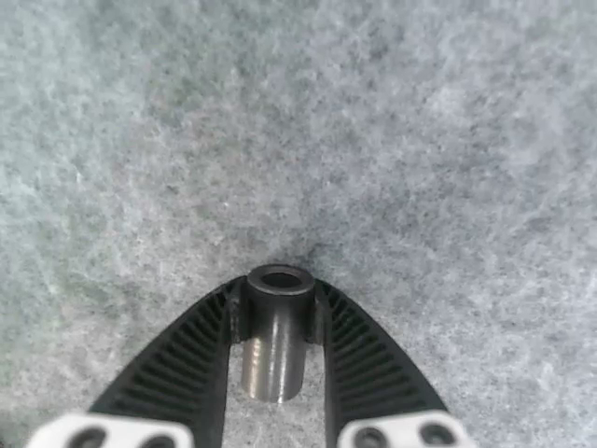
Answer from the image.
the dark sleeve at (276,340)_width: 1.6 centimeters
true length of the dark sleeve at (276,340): 3.8 centimeters
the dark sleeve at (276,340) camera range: 11.2 centimeters
